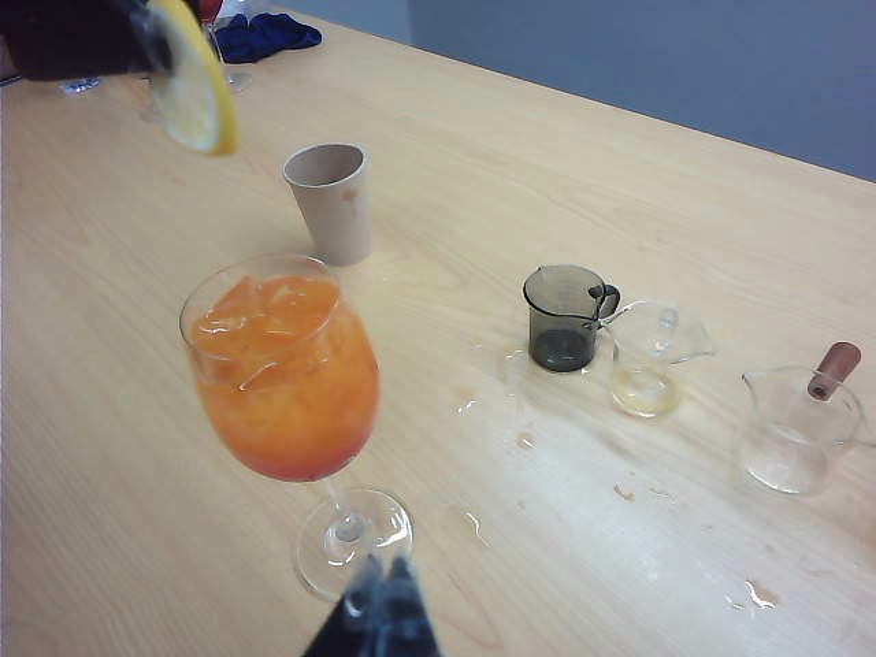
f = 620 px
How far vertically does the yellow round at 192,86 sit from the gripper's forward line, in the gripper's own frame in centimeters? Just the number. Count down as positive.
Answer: -4.1
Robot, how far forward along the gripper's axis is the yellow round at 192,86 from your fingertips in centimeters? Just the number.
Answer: 15.5
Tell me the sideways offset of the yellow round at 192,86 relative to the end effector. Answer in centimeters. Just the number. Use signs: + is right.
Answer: -7.8
